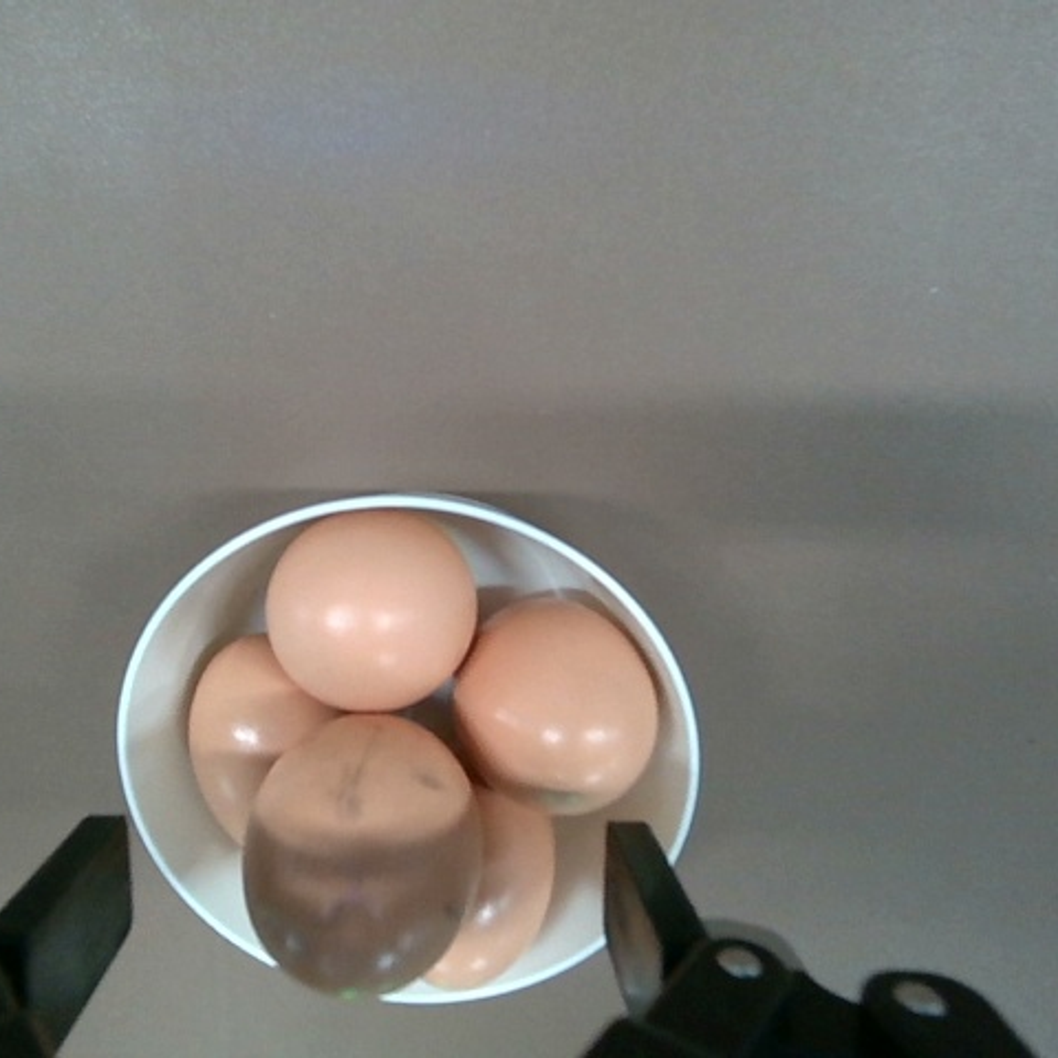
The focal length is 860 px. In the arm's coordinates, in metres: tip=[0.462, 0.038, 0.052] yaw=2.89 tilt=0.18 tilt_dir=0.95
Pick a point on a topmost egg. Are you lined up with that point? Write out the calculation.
Topmost egg: at (364, 871)
Going straight down, the gripper lands at: (374, 842)
Error right in the image ≈ 0.001 m
Error up in the image ≈ 0.011 m, after correcting for the viewing angle (in raw pixels, the point is below the landing spot)
Image right, in the arm's axes = (cos(yaw), sin(yaw)) = (cos(2.89), sin(2.89)) = (-0.969, 0.249)
Image up, in the arm's axes = (-sin(yaw), cos(yaw)) = (-0.249, -0.969)
Move = error right × image right + error up × image up = 0.001 × (-0.969, 0.249) + 0.011 × (-0.249, -0.969) = (-0.004, -0.010) m
Goal = tip + move = (0.462, 0.038) + (-0.004, -0.010) = (0.458, 0.028) m
Distance to move = √((-0.004)² + (-0.010)²) = 0.011 m
Lined up (within 0.02 m)? 0.011 < 0.02, so yes
